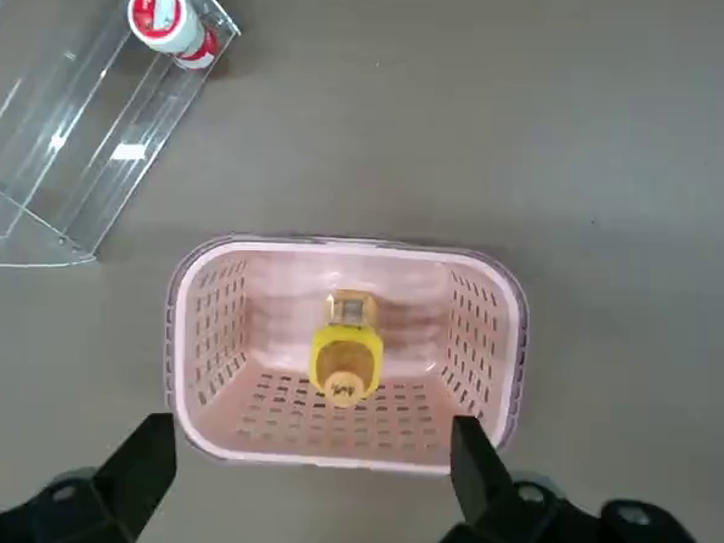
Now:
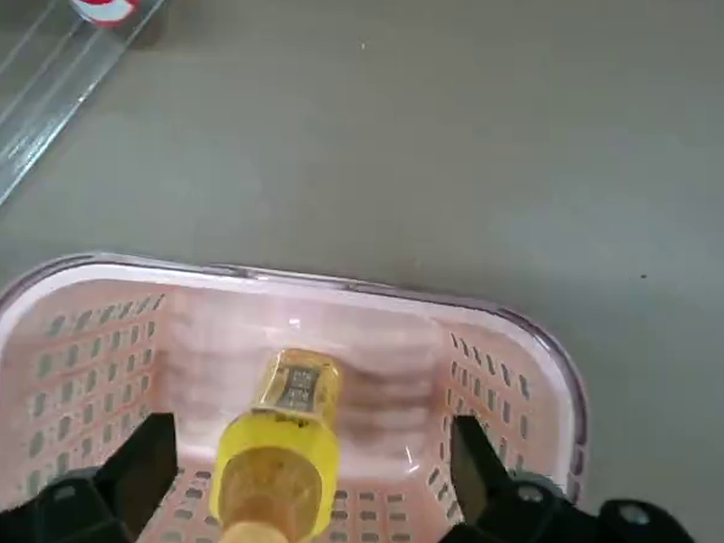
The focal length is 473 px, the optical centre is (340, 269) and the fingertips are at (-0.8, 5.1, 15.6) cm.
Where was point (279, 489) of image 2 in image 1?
[353, 359]
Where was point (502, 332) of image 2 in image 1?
[476, 267]
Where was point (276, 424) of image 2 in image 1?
[344, 329]
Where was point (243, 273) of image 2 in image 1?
[317, 241]
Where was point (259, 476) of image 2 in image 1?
[340, 354]
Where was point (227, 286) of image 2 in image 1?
[301, 249]
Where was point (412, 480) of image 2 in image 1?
[429, 374]
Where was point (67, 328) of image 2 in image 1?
[207, 283]
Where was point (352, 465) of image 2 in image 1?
[387, 366]
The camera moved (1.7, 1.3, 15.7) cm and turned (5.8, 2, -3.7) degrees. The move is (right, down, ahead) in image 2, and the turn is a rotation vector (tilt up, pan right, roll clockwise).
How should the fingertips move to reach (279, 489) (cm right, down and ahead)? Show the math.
In image 1: (353, 359)
Lens distortion: small
Without the rotation = (353, 359) rotated by (-5.8, -2, 3.7) degrees = (329, 410)
Parallax in y = 410 − 489 = -79 px
Pixels from centre = 410 − 269 = 141 px
Depth = (focal length × move down − pixels from centre × move ahead) ÷ parallax = (473 × 1.3 − 141 × 15.7) ÷ (-79) = (614.9 − 2213.7) ÷ (-79) = -1598.8 ÷ (-79) = 20.2 cm
Right of the camera = (x − centre x) × depth ÷ focal length = (279 − 340) × 20.2 ÷ 473 = -2.6 cm
Down from the camera = (y − centre y) × depth ÷ focal length = (489 − 269) × 20.2 ÷ 473 = 9.4 cm
From the fingertips = (right, down, depth) − fingertips = (-2.6, 9.4, 20.2) − (-0.8, 5.1, 15.6) = (-1.8, 4.3, 4.6) cm
Is that point where the fingertips would close? no
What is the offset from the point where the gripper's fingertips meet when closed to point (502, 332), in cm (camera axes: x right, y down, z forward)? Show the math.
In image 1: (476, 267)
Lens distortion: small
Without the rotation = (476, 267) rotated by (-5.8, -2, 3.7) degrees = (457, 323)
Parallax in x = 457 − 502 = -45 px
Pixels from centre = 457 − 340 = 117 px
Depth = (focal length × move right − pixels from centre × move ahead) ÷ parallax = (473 × 1.7 − 117 × 15.7) ÷ (-45) = (804.1 − 1836.9) ÷ (-45) = -1032.8 ÷ (-45) = 23.0 cm
Right of the camera = (x − centre x) × depth ÷ focal length = (502 − 340) × 23.0 ÷ 473 = 7.9 cm
Down from the camera = (y − centre y) × depth ÷ focal length = (332 − 269) × 23.0 ÷ 473 = 3.1 cm
From the fingertips = (right, down, depth) − fingertips = (7.9, 3.1, 23.0) − (-0.8, 5.1, 15.6) = (8.7, -2.0, 7.4) cm
Is that point where the fingertips would close? no
